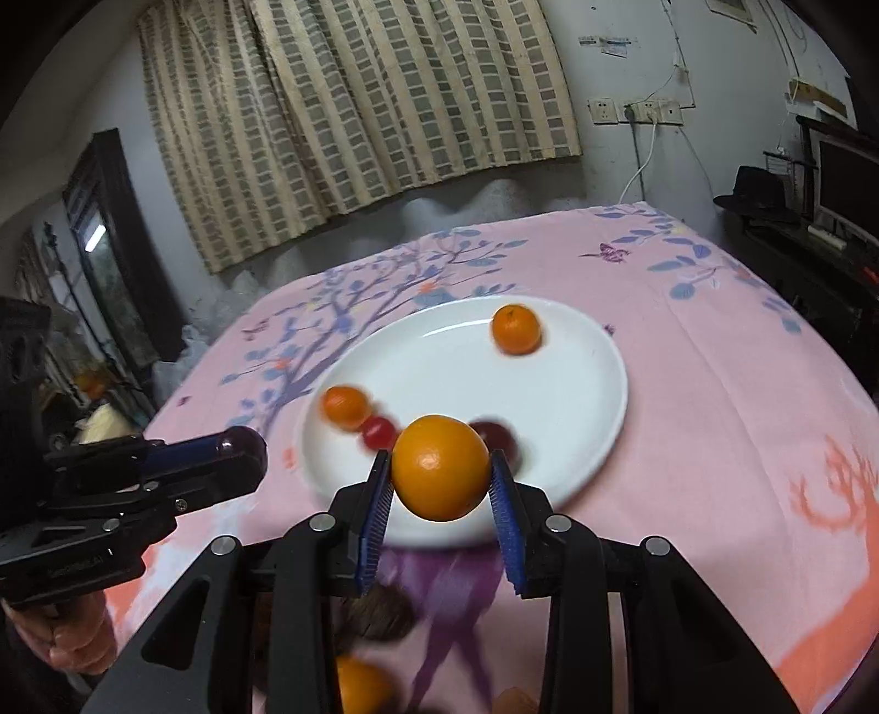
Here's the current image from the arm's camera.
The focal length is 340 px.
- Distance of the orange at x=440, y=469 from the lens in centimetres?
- Approximately 10.2 cm.
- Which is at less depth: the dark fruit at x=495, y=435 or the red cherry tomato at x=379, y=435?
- Looks like the dark fruit.
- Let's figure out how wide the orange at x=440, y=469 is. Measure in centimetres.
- Just about 3.3 cm.
